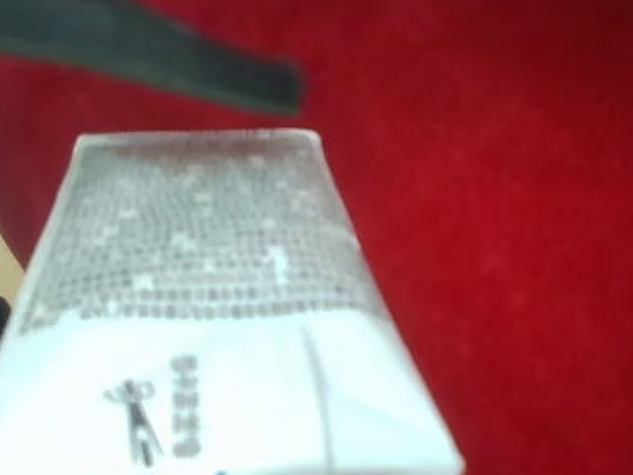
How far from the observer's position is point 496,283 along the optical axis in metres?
0.343

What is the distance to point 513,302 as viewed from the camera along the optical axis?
0.341m

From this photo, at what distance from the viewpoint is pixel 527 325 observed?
340 mm

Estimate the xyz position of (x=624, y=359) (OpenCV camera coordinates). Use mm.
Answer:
(102, 41, 326)

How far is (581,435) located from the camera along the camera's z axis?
0.336 m

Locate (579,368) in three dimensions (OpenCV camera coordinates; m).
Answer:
(0.089, 0.044, 0.333)

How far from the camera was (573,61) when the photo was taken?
0.325 metres

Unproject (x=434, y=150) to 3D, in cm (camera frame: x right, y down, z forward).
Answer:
(4.1, -3.0, 34.8)

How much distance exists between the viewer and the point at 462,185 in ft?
1.131

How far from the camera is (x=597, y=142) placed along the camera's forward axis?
325 millimetres

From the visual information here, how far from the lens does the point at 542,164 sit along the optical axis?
333 millimetres

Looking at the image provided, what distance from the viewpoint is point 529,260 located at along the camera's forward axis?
0.337 meters
